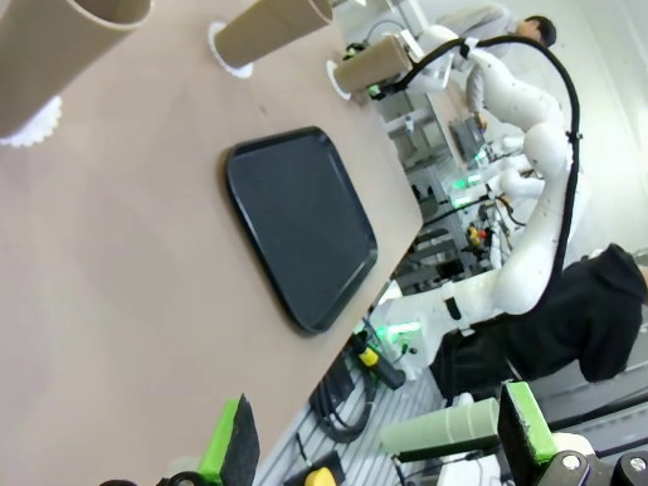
Is the spot at pixel (198, 15) less than 0.29 m away from where the picture was taken? True or false? False.
What's the depth to the spot at pixel (154, 13)? Tell me briefly. Roughly 0.503 m from the viewpoint.
For this image, determine the depth of the spot at pixel (391, 1). Tell me briefly. Its depth is about 3.597 m.
